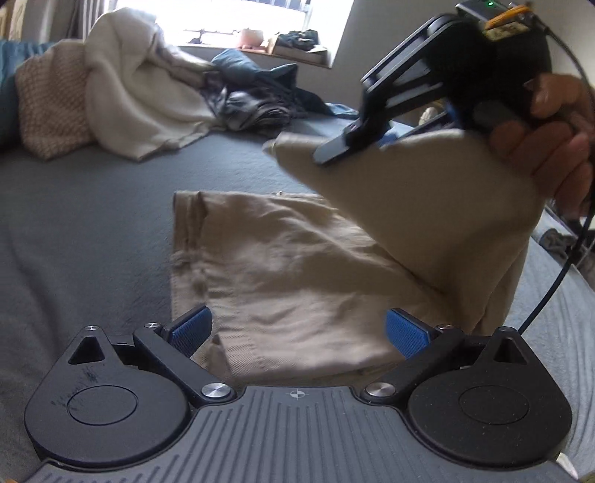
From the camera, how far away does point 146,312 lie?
0.181m

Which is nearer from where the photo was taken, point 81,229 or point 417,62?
point 417,62

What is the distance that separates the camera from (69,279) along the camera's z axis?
6.94 inches

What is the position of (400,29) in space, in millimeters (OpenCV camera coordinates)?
(681, -1452, 1368)

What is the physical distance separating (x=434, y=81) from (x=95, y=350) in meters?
0.198

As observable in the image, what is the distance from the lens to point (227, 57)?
564mm

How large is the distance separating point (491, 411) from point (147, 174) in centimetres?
38.8

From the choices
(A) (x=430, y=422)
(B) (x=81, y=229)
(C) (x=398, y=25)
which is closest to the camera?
(A) (x=430, y=422)

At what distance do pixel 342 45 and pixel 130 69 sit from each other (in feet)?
4.889

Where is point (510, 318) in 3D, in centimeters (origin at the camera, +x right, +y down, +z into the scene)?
(27.4, 9.4, 27.7)

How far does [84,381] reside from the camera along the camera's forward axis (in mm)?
53

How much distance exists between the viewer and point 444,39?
0.097 m

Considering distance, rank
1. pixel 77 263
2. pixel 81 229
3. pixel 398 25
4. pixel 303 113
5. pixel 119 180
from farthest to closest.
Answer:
pixel 398 25
pixel 303 113
pixel 119 180
pixel 81 229
pixel 77 263

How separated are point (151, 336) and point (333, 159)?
5.86 inches

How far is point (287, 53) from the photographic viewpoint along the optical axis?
4.821ft

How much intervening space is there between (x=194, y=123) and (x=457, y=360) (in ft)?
1.712

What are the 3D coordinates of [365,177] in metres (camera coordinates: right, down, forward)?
(0.045, -0.047, 0.183)

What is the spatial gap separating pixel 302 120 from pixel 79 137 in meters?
0.537

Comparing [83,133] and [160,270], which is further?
[83,133]

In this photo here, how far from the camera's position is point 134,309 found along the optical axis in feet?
0.589

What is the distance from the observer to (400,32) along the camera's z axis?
1.381m

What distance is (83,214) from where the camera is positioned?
0.771 feet

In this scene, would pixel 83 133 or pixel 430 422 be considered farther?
pixel 83 133
